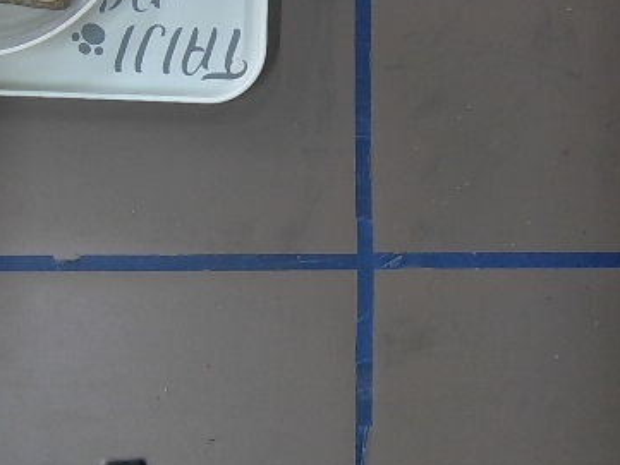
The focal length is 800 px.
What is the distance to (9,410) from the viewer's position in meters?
0.497

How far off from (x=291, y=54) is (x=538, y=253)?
0.196 meters

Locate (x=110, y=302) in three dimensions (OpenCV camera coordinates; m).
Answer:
(-0.122, 0.043, 0.494)

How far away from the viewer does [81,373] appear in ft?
1.628

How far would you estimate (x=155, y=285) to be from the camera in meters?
0.494

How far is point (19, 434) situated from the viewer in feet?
1.633

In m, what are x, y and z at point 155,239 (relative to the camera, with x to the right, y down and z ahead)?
(-0.095, 0.004, 0.493)

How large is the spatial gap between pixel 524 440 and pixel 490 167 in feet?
0.557

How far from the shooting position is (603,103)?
1.593ft

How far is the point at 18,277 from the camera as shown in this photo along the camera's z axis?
49.3 centimetres

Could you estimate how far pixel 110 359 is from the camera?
496 mm

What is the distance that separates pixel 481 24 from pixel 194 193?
0.205 metres

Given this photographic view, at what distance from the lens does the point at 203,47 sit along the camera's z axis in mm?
485

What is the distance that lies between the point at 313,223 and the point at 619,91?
206 millimetres

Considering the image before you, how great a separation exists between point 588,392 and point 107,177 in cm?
32.4

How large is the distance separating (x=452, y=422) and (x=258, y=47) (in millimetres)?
260

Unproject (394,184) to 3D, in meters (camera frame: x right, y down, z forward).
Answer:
(0.052, -0.030, 0.490)

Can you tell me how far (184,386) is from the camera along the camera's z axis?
0.498 m
